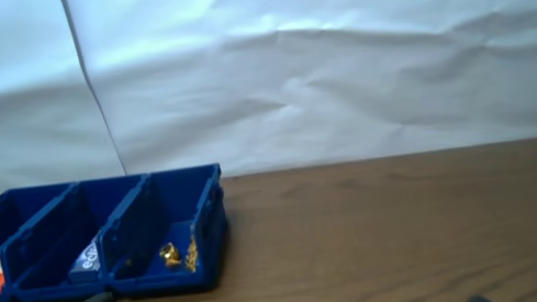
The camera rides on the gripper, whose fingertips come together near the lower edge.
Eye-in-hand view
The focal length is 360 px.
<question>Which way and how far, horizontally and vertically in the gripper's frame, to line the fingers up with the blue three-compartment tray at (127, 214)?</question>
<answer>left: 18.9 centimeters, then down: 14.4 centimeters</answer>
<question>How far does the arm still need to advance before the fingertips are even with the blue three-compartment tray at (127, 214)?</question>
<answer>about 25.9 centimeters</answer>
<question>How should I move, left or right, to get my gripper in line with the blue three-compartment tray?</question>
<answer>left</answer>
